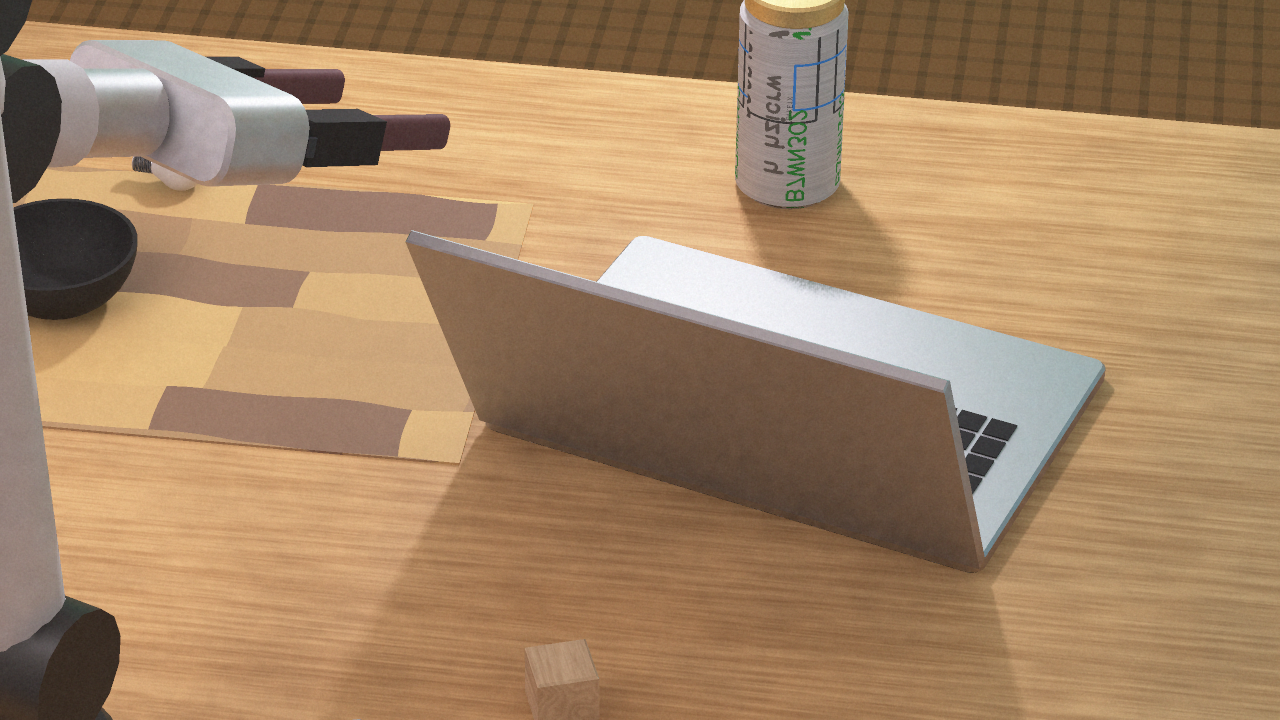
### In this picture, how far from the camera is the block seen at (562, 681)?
Around 1.93 m.

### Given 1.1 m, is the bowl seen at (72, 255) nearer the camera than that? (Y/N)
N.

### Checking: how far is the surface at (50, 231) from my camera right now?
Around 2.29 m.

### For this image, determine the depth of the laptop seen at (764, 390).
Around 1.97 m.

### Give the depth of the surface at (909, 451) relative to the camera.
Around 1.96 m.

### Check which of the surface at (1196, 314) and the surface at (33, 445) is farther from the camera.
The surface at (1196, 314).

